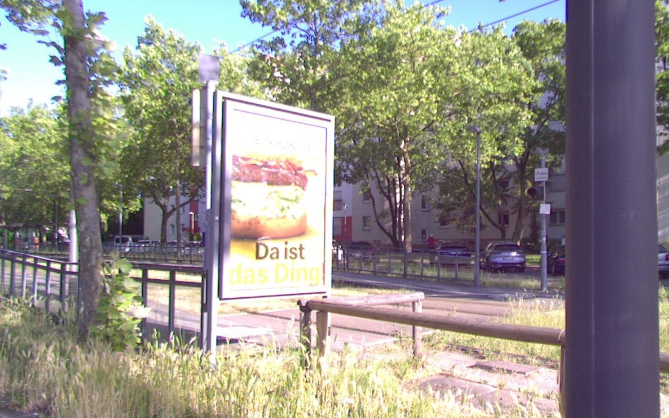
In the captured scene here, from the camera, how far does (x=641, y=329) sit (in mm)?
7523

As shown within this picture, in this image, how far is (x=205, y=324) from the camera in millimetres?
9469

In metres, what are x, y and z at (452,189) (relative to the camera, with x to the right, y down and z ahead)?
(8.65, -1.41, 40.48)

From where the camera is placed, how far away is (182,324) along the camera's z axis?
31.0 ft

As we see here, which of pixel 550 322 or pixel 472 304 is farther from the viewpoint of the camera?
pixel 472 304

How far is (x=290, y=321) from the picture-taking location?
9.79 meters

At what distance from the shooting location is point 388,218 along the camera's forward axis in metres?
51.1

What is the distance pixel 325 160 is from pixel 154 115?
84.0ft

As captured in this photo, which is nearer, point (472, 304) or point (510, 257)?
point (472, 304)

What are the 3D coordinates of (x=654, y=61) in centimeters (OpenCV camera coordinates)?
(109, -49, 181)

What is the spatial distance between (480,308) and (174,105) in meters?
22.8

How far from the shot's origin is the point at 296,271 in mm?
6009

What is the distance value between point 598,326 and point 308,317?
196 inches

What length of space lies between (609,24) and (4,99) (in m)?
29.1

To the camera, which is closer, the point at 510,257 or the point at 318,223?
the point at 318,223

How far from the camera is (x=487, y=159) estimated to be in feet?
102

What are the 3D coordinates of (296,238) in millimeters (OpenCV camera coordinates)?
(-385, 303, 6046)

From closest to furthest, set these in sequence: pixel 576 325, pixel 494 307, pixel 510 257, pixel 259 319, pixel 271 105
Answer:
pixel 271 105, pixel 576 325, pixel 259 319, pixel 494 307, pixel 510 257

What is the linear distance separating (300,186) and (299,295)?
113cm

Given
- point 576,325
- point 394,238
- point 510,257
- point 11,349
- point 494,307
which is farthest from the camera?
point 394,238

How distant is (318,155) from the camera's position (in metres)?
6.28

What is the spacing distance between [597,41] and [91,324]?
353 inches

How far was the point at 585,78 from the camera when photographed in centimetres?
193
